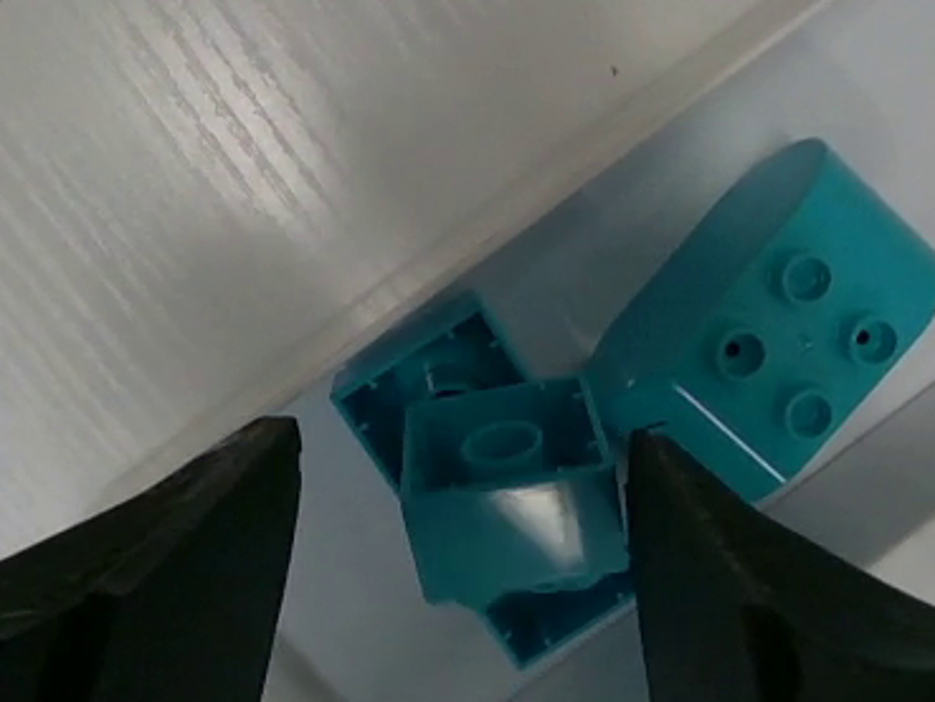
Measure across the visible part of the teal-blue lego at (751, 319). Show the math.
Real span ~ 4.4 cm
Opposite edges: (676, 252), (852, 410)
Span in pixels = sqrt((852 - 676)**2 + (410 - 252)**2) = 237 px
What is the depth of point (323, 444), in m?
0.195
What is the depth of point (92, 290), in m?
0.188
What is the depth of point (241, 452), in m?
0.130
